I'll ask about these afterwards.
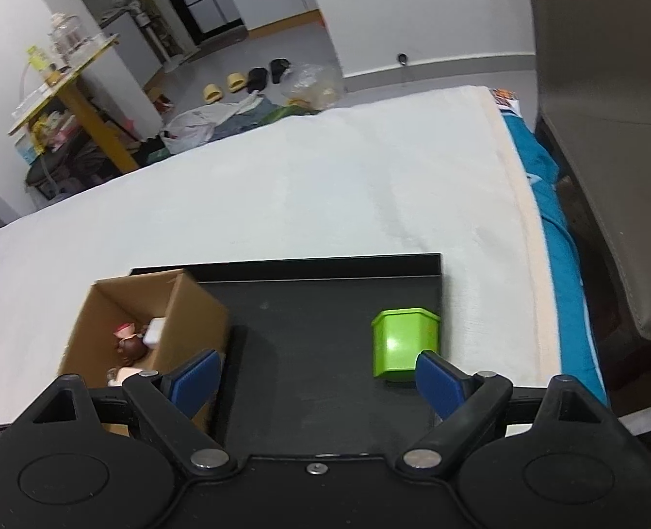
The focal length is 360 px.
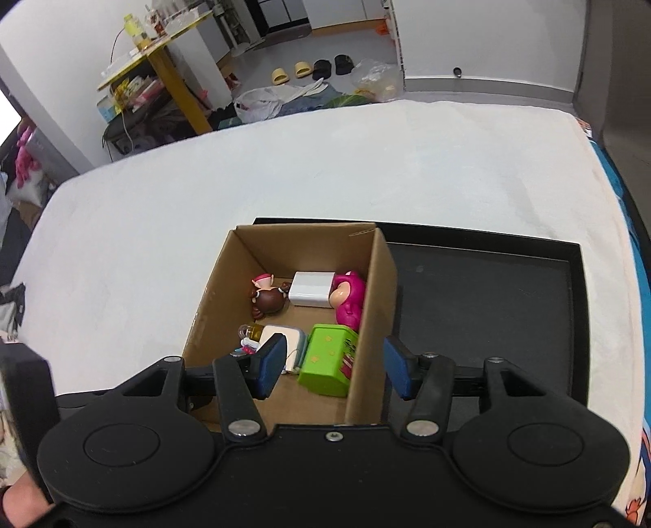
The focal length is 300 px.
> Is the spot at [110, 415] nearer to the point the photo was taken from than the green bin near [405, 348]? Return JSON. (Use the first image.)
{"estimate": true}
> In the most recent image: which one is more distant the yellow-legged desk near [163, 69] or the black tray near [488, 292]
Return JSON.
{"estimate": "yellow-legged desk"}
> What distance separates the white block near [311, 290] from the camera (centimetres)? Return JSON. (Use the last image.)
{"estimate_cm": 30.7}
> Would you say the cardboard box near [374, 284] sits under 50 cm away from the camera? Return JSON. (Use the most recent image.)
{"estimate": true}
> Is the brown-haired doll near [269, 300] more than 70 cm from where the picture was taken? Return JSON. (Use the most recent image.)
{"estimate": false}
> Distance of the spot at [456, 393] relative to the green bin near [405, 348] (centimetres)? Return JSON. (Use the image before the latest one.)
{"estimate_cm": 16.4}
